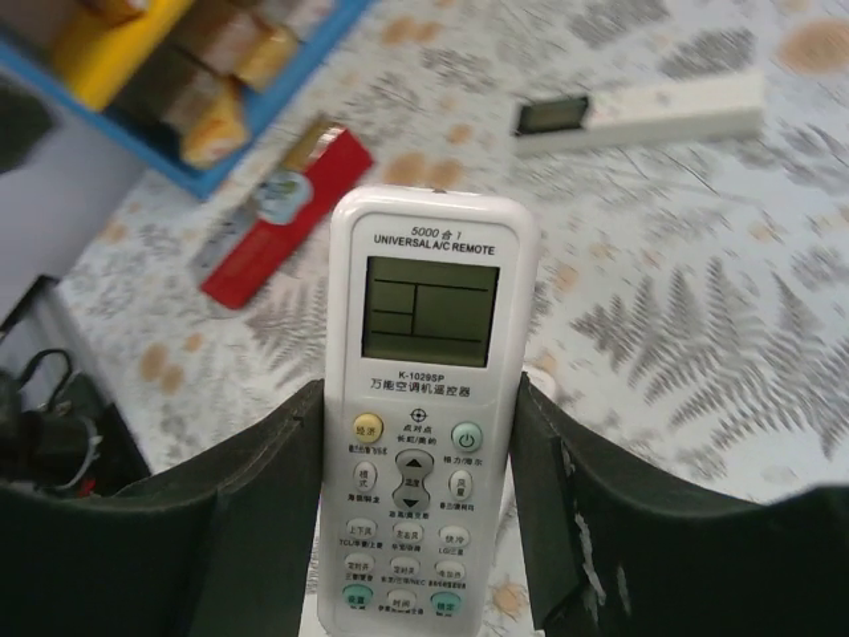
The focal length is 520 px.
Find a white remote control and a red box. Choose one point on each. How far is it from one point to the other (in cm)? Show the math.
White remote control: pixel (434, 266), depth ≈ 11.9 cm
Red box: pixel (325, 165), depth ≈ 43.4 cm
Offset in the image plane ≈ 14.6 cm
Depth offset = 43.4 − 11.9 = 31.5 cm
Total distance = √(offset in the image plane² + depth offset²) = √(14.6² + 31.5²) = 34.7 cm
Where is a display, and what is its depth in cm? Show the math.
Location: (429, 308)
Edge pixels: (365, 306), (492, 317)
Size in the image = √((492 − 365)² + (317 − 306)²) = 127 px
Actual size ≈ 3.0 cm
Depth = focal length × actual size ÷ size in the image = 520 × 3.0 ÷ 127 = 12.3 cm
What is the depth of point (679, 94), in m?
0.315
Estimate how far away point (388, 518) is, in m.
0.135
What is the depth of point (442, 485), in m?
0.132
